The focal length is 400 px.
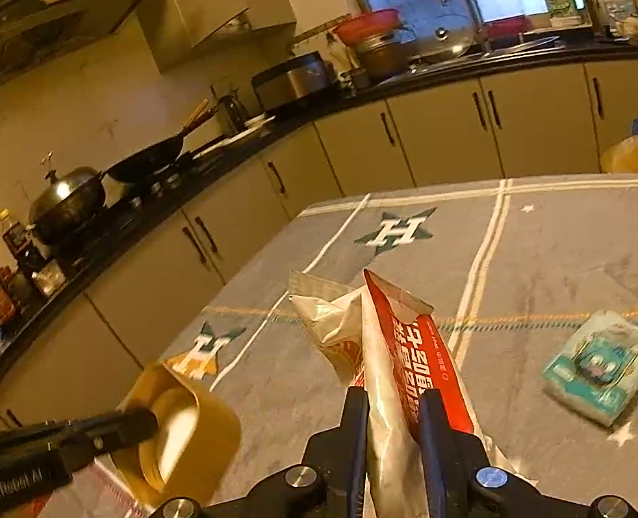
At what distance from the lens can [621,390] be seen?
0.555 feet

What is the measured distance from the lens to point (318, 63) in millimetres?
1625

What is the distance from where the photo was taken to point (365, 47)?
5.430ft

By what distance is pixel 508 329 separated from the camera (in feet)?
0.894

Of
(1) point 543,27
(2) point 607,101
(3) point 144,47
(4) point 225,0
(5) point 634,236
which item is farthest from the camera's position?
(3) point 144,47

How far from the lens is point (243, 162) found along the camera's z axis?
53.59 inches

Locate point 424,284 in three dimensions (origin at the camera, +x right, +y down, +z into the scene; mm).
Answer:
(99, 24, 367)

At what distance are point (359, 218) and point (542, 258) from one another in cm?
27.8

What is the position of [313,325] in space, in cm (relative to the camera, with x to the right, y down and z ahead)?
(-0.2, 2.7, 16.2)

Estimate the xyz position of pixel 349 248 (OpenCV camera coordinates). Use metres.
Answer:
(0.038, -0.013, 0.490)

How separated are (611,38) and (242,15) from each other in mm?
1625

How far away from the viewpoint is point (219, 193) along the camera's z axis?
127.4 cm

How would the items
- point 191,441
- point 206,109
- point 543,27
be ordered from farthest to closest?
point 206,109
point 543,27
point 191,441

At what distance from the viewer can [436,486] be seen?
7.0 cm

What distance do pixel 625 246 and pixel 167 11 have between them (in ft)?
6.020

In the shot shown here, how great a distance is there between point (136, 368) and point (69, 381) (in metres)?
0.206

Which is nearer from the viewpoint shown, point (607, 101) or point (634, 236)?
point (634, 236)

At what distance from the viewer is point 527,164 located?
1274 mm

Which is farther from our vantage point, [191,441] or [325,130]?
[325,130]

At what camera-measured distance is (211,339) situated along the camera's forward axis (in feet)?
1.446

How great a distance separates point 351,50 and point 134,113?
1.030 metres

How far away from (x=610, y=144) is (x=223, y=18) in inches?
58.19

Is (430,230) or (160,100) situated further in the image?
(160,100)
